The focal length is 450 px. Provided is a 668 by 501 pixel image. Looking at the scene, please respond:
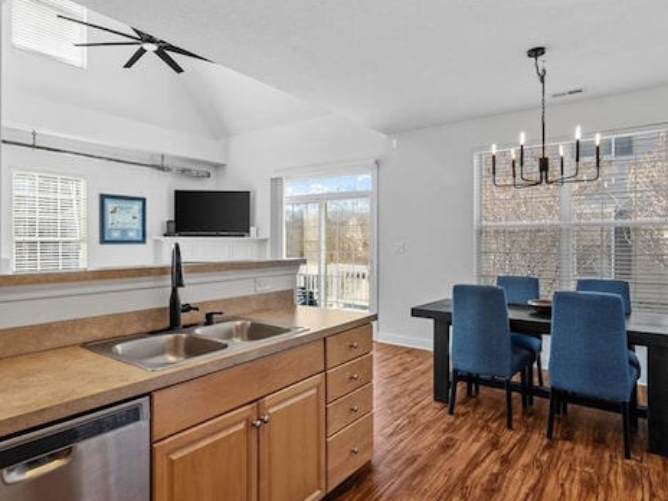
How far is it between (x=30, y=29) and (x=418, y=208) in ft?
15.7

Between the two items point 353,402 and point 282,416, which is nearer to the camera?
point 282,416

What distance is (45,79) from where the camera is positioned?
4871mm

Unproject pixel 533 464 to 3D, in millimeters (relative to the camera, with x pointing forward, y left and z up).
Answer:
(2636, -1128, -1216)

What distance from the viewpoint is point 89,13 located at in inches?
200

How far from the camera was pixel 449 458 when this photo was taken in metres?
2.67

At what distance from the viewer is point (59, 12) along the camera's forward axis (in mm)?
4879

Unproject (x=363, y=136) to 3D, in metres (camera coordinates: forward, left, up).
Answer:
(5.69, -0.37, 1.46)

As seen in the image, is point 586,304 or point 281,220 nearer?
point 586,304

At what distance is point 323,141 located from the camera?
19.9ft

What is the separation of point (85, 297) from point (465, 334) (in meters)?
2.48

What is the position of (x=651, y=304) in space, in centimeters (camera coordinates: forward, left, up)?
(408, -277, -47)

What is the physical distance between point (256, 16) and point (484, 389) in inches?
133

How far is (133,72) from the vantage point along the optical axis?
5545 millimetres

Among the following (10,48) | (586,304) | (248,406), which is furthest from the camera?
(10,48)

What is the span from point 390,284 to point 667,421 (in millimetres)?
3072

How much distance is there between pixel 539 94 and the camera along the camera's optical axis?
411 cm

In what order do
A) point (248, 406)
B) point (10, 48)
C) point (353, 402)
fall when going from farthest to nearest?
point (10, 48), point (353, 402), point (248, 406)

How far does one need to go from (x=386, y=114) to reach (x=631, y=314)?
109 inches

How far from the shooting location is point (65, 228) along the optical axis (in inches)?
213

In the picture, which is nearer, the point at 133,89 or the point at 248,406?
the point at 248,406

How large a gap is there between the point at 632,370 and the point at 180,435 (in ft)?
9.27

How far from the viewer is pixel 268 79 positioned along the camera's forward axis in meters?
3.65
